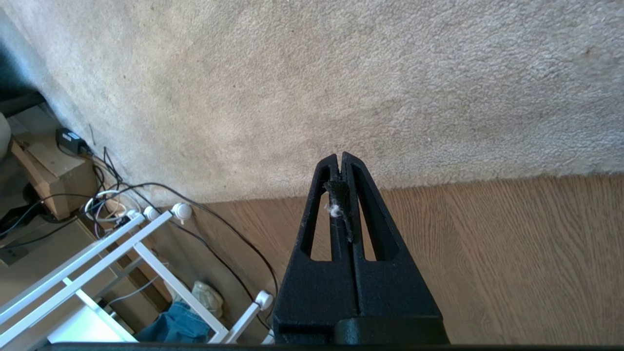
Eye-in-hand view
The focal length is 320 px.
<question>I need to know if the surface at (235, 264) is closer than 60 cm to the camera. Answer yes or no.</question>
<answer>no</answer>
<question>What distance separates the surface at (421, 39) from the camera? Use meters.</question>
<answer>Approximately 0.294 m.</answer>
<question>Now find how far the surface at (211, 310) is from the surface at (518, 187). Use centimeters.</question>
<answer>Somewhere around 117.2 cm.</answer>
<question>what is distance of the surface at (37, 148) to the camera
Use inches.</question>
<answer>41.5 in.</answer>
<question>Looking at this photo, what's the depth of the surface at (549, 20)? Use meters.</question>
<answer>0.236 m or so.</answer>
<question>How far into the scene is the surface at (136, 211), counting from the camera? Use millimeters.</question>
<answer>It's roughly 1174 mm from the lens.</answer>
